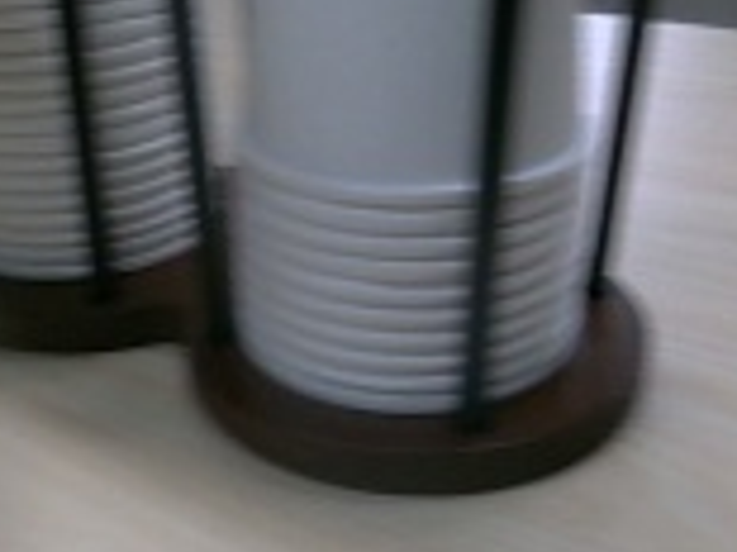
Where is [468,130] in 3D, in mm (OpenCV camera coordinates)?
(17, -25, 186)

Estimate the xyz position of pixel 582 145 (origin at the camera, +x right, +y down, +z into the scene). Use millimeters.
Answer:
(42, -26, 209)

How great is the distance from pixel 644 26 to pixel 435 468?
0.105 meters

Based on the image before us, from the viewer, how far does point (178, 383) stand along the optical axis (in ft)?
0.788

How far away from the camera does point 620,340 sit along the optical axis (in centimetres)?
23.6

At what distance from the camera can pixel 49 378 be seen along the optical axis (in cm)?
24.4

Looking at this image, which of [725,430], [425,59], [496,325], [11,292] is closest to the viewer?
[425,59]

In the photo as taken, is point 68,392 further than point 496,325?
Yes

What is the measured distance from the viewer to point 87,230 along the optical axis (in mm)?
244

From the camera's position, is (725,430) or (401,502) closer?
(401,502)

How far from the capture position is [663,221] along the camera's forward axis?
316 millimetres

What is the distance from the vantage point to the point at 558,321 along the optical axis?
221 millimetres

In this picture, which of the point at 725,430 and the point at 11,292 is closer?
the point at 725,430

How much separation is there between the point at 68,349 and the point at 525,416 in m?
0.114

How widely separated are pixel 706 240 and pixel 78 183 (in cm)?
17.7

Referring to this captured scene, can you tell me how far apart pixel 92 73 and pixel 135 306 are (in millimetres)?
56

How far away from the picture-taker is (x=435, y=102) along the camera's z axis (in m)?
0.183

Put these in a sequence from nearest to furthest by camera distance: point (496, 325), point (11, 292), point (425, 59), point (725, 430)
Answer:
1. point (425, 59)
2. point (496, 325)
3. point (725, 430)
4. point (11, 292)

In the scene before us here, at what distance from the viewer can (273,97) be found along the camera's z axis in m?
0.196

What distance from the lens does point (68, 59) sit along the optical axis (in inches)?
8.97

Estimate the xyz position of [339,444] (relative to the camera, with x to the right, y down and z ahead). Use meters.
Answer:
(-0.006, 0.033, 0.203)

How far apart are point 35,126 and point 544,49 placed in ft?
0.401

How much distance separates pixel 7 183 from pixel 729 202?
0.215 metres
